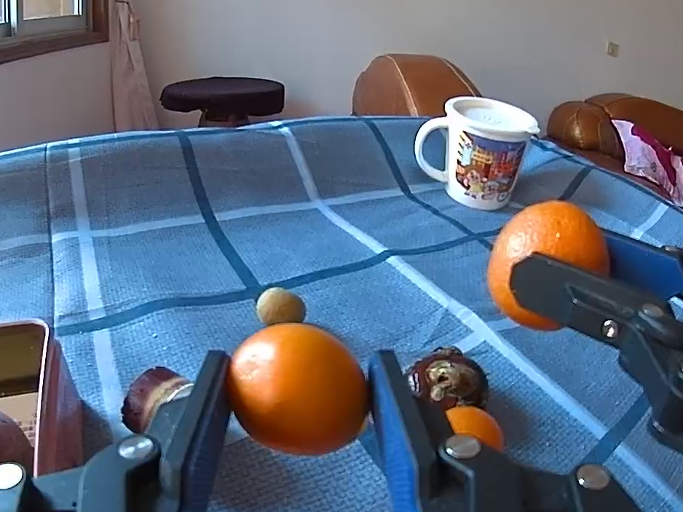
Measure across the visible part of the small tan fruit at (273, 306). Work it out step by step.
Actual size: about 2.7 cm
Edges: (256, 308), (304, 303)
Size in pixels = sqrt((304 - 256)^2 + (308 - 303)^2) = 48 px
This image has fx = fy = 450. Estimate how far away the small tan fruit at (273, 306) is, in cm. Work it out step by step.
Distance = focal length * actual size / size in pixels = 450 * 2.7 / 48 = 25.3 cm
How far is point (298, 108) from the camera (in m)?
2.46
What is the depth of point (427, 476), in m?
0.07
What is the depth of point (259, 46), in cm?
229.9
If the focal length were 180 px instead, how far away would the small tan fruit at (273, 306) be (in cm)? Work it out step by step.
Distance = focal length * actual size / size in pixels = 180 * 2.7 / 48 = 10.1 cm
